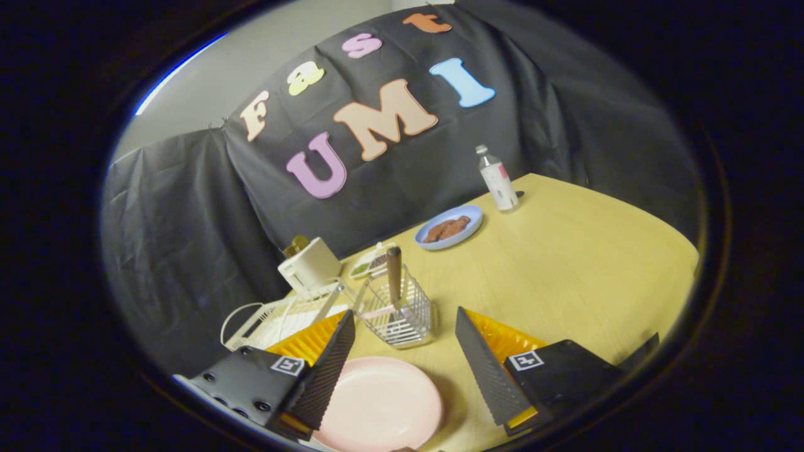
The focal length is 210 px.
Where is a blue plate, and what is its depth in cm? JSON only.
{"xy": [470, 211], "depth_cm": 55.0}
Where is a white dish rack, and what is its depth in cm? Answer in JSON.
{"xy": [291, 319], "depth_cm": 51.3}
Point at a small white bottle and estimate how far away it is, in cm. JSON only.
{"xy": [492, 170], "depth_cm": 42.4}
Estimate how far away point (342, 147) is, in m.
0.791
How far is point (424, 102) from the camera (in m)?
0.663
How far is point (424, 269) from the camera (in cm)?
44.1
